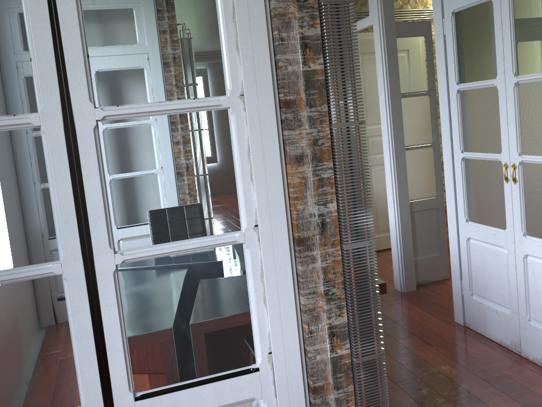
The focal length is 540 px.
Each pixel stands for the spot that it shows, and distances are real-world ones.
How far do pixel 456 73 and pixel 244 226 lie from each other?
223cm

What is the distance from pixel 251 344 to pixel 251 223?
403mm

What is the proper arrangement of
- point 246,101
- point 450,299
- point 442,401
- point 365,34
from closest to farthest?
point 246,101
point 442,401
point 450,299
point 365,34

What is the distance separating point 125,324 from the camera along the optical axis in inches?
65.5

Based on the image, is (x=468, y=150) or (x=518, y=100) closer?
(x=518, y=100)

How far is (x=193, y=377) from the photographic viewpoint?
68.8 inches

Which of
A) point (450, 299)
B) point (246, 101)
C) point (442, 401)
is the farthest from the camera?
point (450, 299)

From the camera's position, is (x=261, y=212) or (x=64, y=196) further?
(x=261, y=212)

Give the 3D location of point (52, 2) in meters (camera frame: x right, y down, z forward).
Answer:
(-0.61, -0.56, 1.47)

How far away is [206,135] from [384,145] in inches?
114

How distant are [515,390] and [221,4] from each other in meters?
2.46

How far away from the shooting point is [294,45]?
1.67m

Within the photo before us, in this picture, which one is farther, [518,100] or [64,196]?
[518,100]

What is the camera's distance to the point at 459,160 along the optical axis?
345 centimetres

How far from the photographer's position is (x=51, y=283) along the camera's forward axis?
5.20 feet

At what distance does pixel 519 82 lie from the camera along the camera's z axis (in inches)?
112

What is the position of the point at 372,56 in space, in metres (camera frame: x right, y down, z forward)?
(1.05, -1.52, 5.46)

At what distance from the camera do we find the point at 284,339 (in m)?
1.80

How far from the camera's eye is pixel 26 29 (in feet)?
4.85

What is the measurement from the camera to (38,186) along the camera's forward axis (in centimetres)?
154

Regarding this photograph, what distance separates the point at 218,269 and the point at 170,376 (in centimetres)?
37

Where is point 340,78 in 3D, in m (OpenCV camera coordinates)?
(0.23, -0.41, 1.75)

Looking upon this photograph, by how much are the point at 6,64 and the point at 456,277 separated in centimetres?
310
